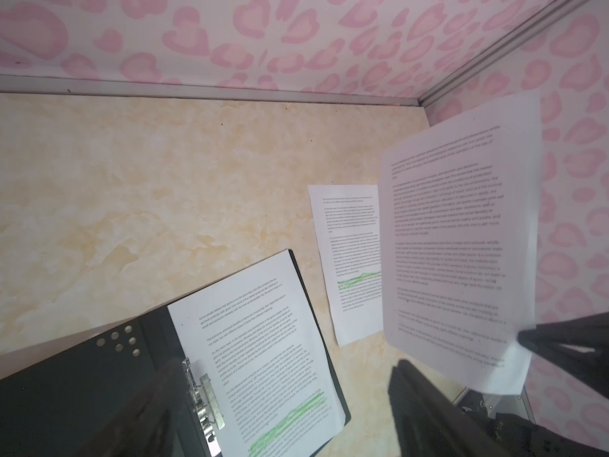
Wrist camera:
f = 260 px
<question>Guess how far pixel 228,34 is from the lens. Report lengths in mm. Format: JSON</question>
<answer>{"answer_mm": 377}</answer>
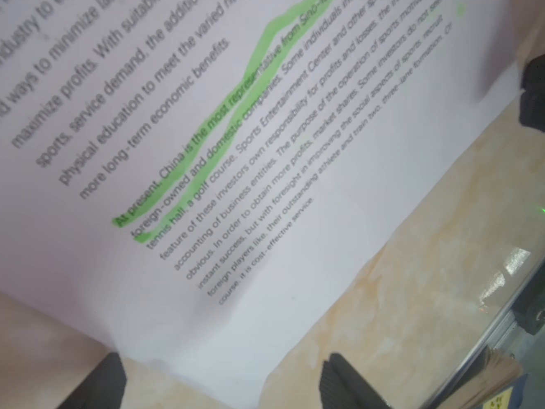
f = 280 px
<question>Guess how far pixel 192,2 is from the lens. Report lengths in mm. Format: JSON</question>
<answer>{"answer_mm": 72}</answer>
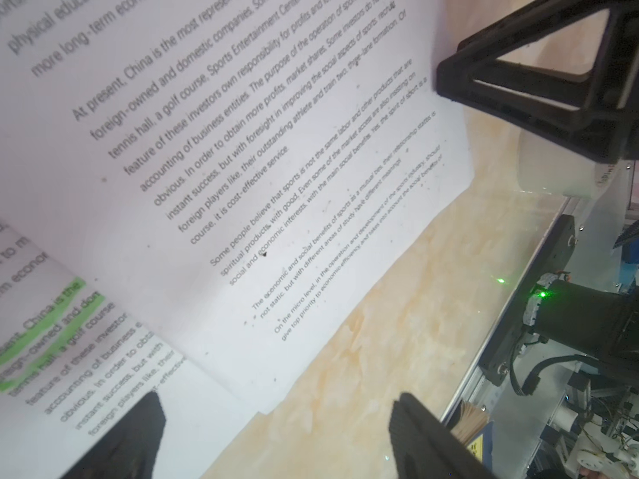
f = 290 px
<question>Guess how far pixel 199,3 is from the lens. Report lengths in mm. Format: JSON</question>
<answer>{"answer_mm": 91}</answer>
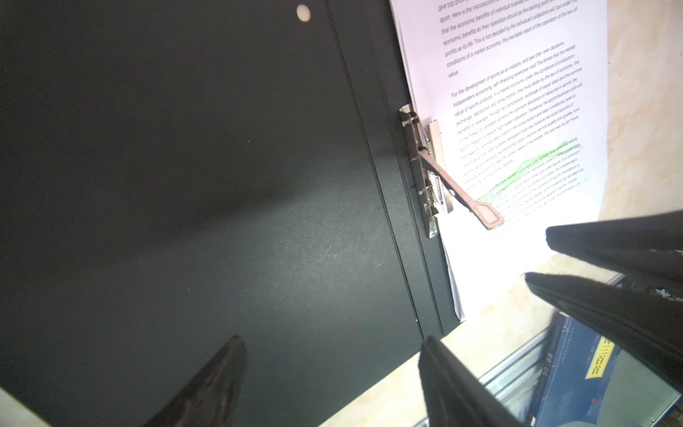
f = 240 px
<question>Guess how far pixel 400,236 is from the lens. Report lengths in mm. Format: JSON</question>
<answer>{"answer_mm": 191}</answer>
